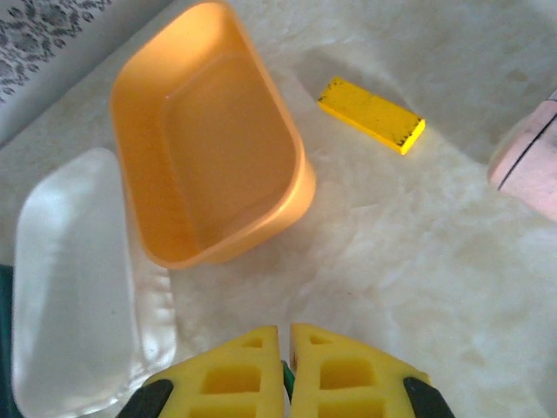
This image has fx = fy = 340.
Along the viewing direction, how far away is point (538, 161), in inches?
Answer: Around 7.4 in
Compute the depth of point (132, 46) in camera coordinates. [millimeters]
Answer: Around 475 mm
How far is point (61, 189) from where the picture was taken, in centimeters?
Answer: Around 40.7 cm
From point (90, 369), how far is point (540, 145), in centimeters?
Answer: Around 44.5 cm
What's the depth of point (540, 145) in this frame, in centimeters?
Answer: Around 18.8 cm
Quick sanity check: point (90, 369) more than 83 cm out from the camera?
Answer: No
